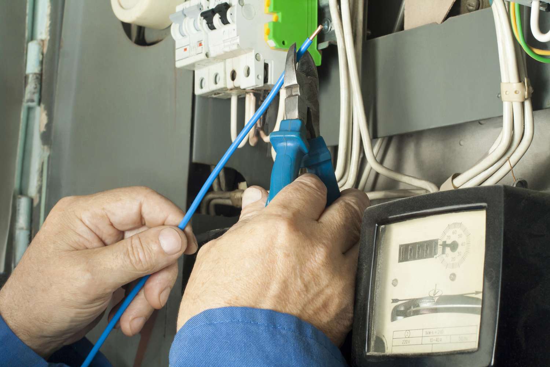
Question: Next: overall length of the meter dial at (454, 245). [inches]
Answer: About 1.4 in.

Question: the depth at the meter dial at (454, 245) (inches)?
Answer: About 24.3 in.

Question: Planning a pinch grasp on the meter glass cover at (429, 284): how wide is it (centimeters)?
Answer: About 8.6 cm.

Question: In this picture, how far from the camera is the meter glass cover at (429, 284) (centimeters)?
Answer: About 62.4 cm.

